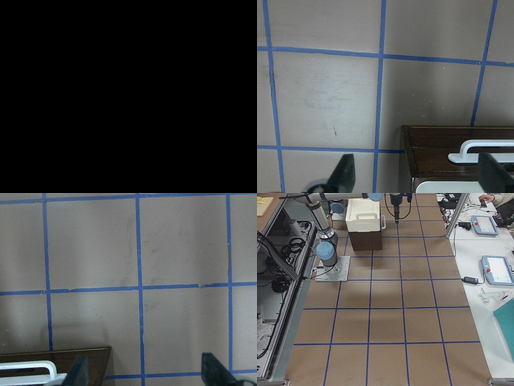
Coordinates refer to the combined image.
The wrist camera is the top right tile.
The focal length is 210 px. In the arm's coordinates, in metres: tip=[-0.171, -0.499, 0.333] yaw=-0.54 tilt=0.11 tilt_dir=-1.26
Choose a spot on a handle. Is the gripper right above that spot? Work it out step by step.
Handle: pixel (503, 143)
Where the gripper would land: (397, 83)
Gap right in the picture ≈ 0.184 m
Gap up in the picture ≈ -0.093 m
Picture right, in the arm's axes = (cos(yaw), sin(yaw)) = (cos(-0.54), sin(-0.54)) = (0.858, -0.514)
Picture up, in the arm's axes = (-sin(yaw), cos(yaw)) = (0.514, 0.858)
Move = gap right · picture right + gap up · picture up = 0.184 · (0.858, -0.514) + (-0.093) · (0.514, 0.858) = (0.110, -0.174) m
New position = tip + move = (-0.171, -0.499) + (0.110, -0.174) = (-0.061, -0.673) m
Distance to move = √(0.110² + (-0.174)²) = 0.206 m
Lined up (within 0.02 m)? 0.206 ≥ 0.02, so no
